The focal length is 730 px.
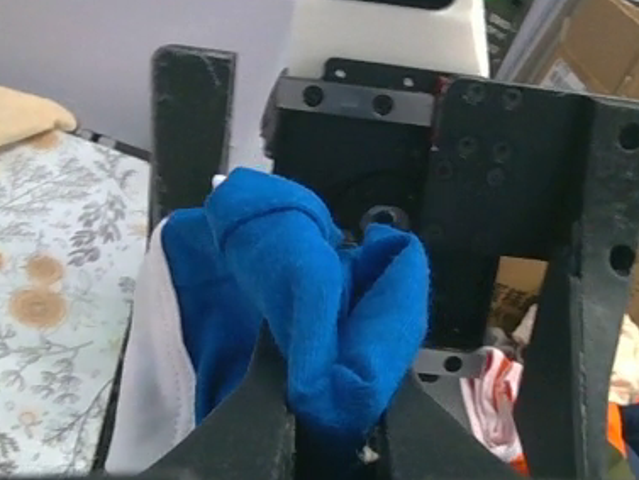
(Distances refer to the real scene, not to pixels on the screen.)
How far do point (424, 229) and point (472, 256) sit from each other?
20 millimetres

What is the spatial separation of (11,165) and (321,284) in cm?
59.6

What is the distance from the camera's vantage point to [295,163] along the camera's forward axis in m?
0.221

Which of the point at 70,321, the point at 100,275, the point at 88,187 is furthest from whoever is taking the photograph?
the point at 88,187

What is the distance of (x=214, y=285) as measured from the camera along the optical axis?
0.144 metres

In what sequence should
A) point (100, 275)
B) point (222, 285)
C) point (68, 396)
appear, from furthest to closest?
point (100, 275) > point (68, 396) > point (222, 285)

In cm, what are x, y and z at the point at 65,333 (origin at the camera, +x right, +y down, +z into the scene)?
(-18.0, 6.6, 52.5)

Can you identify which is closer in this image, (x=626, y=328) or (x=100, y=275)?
(x=100, y=275)

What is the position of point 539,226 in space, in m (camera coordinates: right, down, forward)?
(0.065, -0.004, 0.211)

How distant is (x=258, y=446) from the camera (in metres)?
0.085

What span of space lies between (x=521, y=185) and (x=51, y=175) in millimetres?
535

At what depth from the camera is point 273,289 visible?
0.375 ft

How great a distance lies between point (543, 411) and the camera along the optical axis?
0.622 feet

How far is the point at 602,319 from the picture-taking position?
0.179 meters

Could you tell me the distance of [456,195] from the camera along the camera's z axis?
20.9 cm

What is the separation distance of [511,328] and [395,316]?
659 mm

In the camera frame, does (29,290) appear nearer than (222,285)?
No

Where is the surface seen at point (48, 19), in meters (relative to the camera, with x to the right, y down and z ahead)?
(-0.263, -0.215, 0.721)

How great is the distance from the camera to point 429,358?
0.752 ft

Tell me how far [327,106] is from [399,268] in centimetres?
10.2

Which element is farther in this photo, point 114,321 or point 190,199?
point 114,321

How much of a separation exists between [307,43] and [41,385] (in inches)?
14.13

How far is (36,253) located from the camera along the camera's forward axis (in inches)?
22.57
